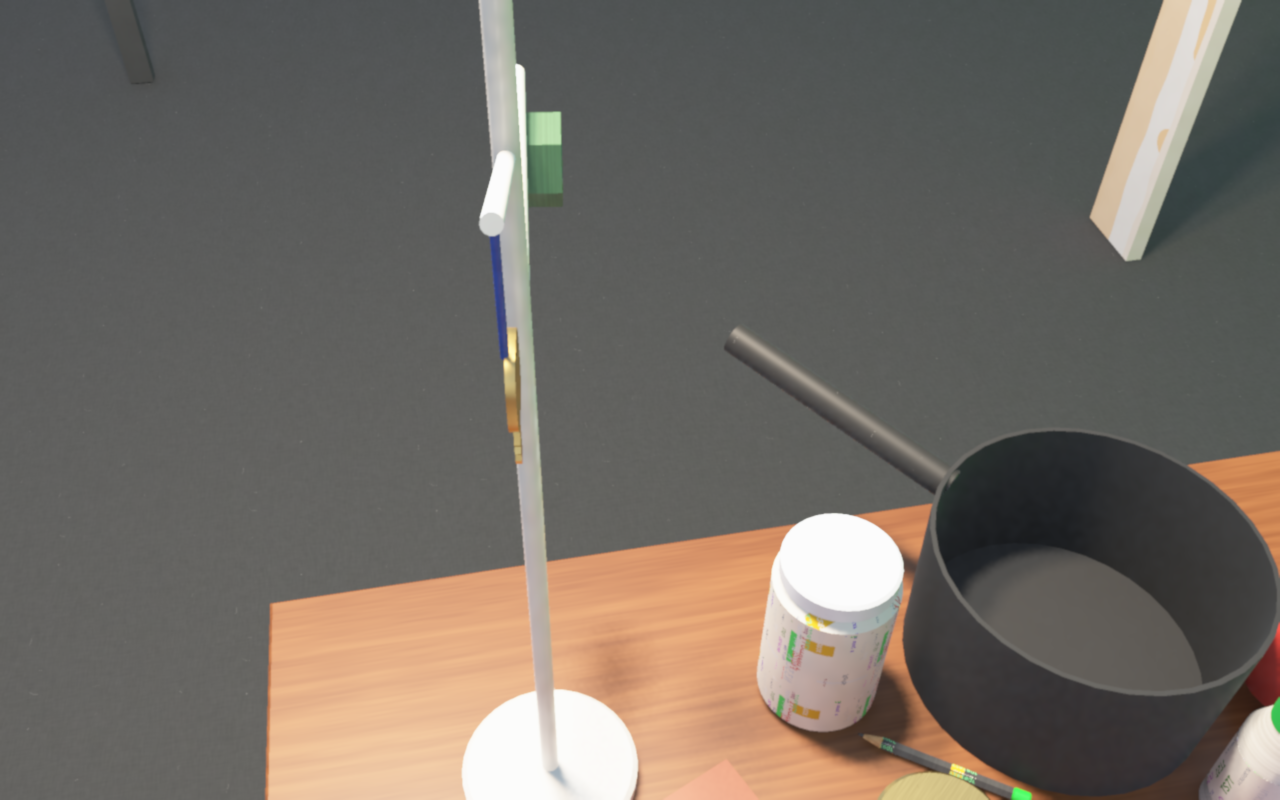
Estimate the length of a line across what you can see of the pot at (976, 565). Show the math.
True span ≈ 18.9 cm
Opposite edges: (932, 716), (1017, 432)
Span in the image = √((1017 − 932)² + (716 − 432)²) = 296 px
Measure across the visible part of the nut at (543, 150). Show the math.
True span ≈ 4.3 cm
Opposite edges: (543, 112), (545, 206)
Span in the image = √((545 − 543)² + (206 − 112)²) = 94 px
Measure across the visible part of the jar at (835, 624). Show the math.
True span ≈ 7.2 cm
Opposite edges: (767, 607), (890, 638)
Span in the image = √((890 − 767)² + (638 − 607)²) = 127 px
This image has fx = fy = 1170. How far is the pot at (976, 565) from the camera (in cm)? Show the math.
Depth = focal length × true span ÷ span in the image = 1170 × 18.9 ÷ 296 = 74.7 cm
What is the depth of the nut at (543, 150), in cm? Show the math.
Depth = focal length × true span ÷ span in the image = 1170 × 4.3 ÷ 94 = 53.5 cm
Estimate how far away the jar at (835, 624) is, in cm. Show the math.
Depth = focal length × true span ÷ span in the image = 1170 × 7.2 ÷ 127 = 66.3 cm
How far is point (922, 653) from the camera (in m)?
0.728
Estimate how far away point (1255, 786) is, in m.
0.650
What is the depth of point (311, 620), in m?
0.783
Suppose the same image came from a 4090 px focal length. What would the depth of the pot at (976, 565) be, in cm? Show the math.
Depth = focal length × true span ÷ span in the image = 4090 × 18.9 ÷ 296 = 261.2 cm
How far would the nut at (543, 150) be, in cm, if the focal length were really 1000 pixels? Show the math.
Depth = focal length × true span ÷ span in the image = 1000 × 4.3 ÷ 94 = 45.7 cm
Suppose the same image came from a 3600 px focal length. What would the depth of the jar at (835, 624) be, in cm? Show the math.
Depth = focal length × true span ÷ span in the image = 3600 × 7.2 ÷ 127 = 204.1 cm
